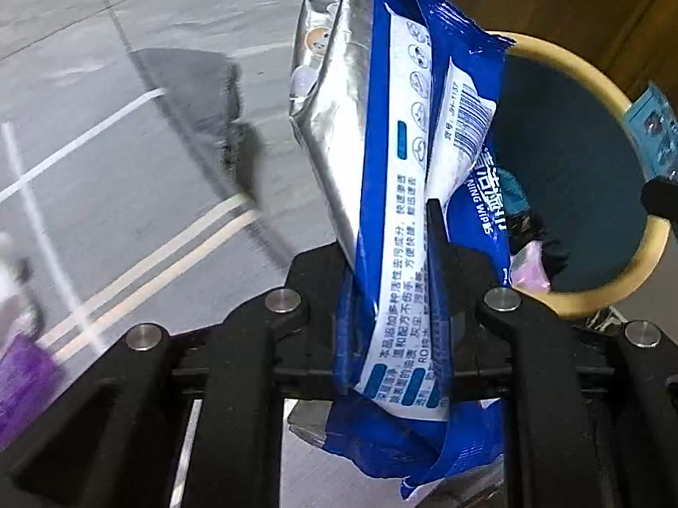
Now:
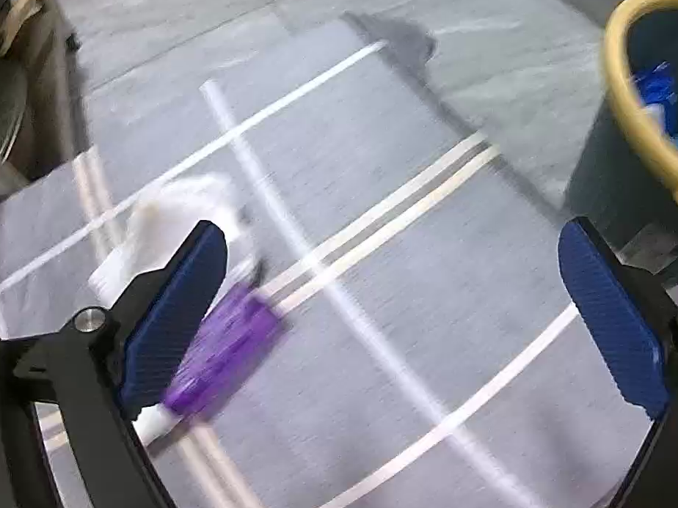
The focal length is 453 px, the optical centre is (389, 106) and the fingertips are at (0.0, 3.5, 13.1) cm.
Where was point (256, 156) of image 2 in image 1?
[39, 207]
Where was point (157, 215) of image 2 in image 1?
out of view
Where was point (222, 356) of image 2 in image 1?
[10, 401]
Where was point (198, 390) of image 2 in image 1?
out of view
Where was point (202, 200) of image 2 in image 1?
out of view
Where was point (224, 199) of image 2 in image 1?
[2, 257]
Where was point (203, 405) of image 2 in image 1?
[4, 442]
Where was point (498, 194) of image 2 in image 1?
[249, 261]
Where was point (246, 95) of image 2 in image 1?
[39, 139]
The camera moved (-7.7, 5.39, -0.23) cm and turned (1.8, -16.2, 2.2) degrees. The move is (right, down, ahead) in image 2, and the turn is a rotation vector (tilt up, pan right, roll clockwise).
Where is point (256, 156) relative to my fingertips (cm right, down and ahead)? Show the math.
Same point in image 1: (39, 207)
Lens distortion: too large to triangulate
Depth by eye ≈ 31.0 cm
Right of the camera ≈ -9.4 cm
Down from the camera ≈ 3.5 cm
Offset = (right, down, depth) - fingertips = (-9.4, 3.5, 31.0) - (0.0, 3.5, 13.1) = (-9.4, 0.0, 17.9) cm
Between the fingers? no
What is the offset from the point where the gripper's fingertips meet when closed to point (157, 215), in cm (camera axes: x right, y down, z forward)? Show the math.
Same point in image 1: out of view, so can't triangulate
Depth by eye ≈ 21.4 cm
Right of the camera ≈ -12.4 cm
Down from the camera ≈ 5.9 cm
Offset = (right, down, depth) - fingertips = (-12.4, 5.9, 21.4) - (0.0, 3.5, 13.1) = (-12.4, 2.4, 8.3) cm
Between the fingers? no
